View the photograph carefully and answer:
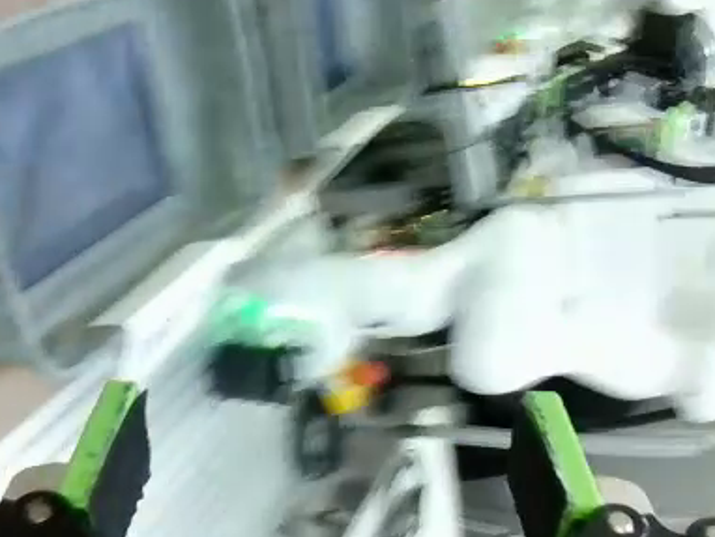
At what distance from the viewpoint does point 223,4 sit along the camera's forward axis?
514mm

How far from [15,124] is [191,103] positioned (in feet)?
0.56

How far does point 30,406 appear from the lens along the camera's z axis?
18.07 inches

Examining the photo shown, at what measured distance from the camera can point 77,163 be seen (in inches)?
19.38

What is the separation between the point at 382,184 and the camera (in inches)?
87.04

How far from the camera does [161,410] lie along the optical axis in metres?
0.79

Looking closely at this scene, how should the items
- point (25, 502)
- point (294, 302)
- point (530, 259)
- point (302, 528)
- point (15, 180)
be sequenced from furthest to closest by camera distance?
point (302, 528) → point (294, 302) → point (530, 259) → point (15, 180) → point (25, 502)

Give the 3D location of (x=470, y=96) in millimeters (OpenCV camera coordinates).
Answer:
(347, -512, 1981)

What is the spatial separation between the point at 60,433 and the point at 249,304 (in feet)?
1.18

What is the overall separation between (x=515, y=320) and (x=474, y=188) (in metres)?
1.36

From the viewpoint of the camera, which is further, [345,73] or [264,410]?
[264,410]

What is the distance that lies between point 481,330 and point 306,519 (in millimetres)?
500

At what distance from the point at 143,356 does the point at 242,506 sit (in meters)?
0.54

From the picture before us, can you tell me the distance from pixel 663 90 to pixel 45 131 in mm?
482

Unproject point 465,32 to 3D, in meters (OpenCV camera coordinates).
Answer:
(0.322, -0.677, 1.874)

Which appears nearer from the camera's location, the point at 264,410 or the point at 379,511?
the point at 264,410

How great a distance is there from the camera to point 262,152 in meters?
0.58

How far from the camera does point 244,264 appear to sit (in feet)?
3.06

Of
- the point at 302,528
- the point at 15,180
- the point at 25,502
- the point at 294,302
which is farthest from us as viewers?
the point at 302,528

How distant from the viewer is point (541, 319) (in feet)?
2.70

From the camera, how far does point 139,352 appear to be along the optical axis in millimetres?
472

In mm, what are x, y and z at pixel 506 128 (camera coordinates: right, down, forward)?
(490, -451, 2150)

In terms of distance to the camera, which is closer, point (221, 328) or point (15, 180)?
point (15, 180)
